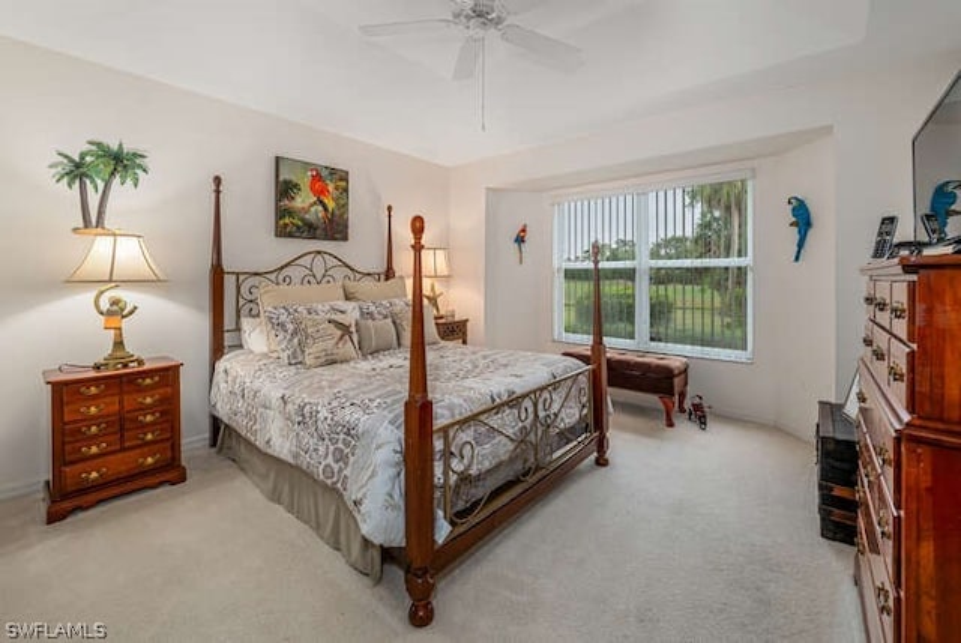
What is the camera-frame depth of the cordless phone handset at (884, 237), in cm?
277.9
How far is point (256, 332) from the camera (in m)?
3.22
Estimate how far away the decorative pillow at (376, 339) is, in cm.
322.9
